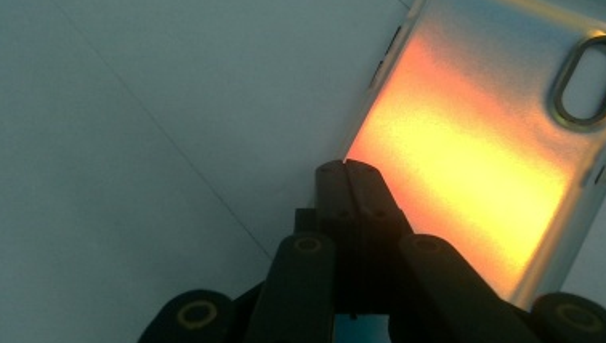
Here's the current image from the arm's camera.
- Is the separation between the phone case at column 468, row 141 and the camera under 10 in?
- Yes
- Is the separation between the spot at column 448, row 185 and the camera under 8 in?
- Yes
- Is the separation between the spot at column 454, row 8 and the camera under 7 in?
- Yes
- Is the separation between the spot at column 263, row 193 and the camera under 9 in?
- Yes
